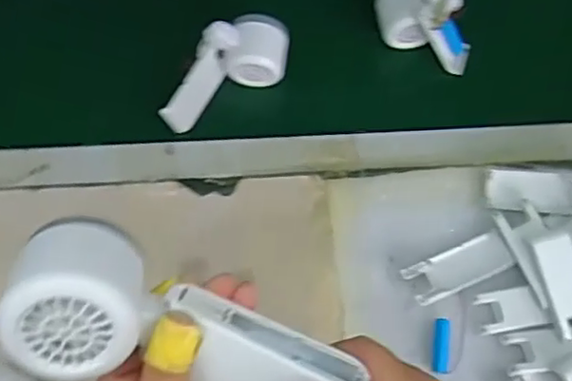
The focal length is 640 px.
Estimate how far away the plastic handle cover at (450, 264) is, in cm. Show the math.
Opposite edges: (415, 297), (511, 255)
Physical span ≈ 10.2 cm
Span in pixels = √((511 − 415)² + (297 − 255)²) = 105 px
Distance from the camera = focal length × physical span / span in pixels = 640 × 10.2 / 105 = 62.2 cm
